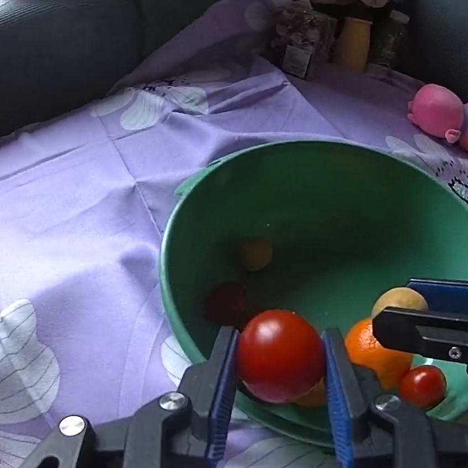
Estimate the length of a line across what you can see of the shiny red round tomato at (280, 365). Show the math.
Actual span ≈ 3.1 cm
Edge pixels: (280, 309), (280, 404)
Apparent span = 404 - 309 = 95 px
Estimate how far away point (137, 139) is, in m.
0.34
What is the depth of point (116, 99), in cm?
39.7
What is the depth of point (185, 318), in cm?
15.6
